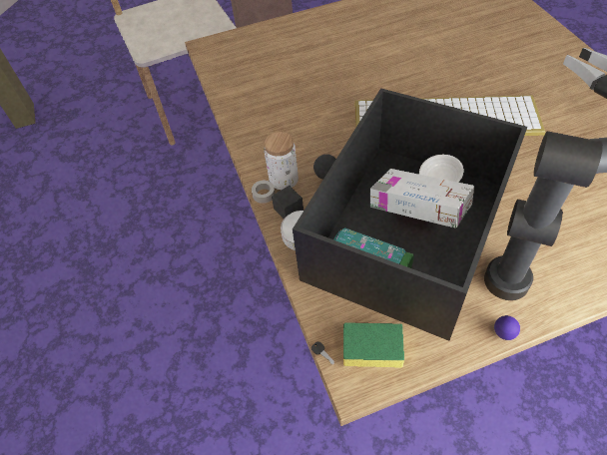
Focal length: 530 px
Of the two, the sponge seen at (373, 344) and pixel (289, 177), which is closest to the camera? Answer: The sponge seen at (373, 344)
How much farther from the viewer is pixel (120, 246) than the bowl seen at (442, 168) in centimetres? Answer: 105.6 centimeters
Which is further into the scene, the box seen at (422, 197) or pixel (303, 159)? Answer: Pixel (303, 159)
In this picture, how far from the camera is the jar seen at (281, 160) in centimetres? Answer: 109.1 centimeters
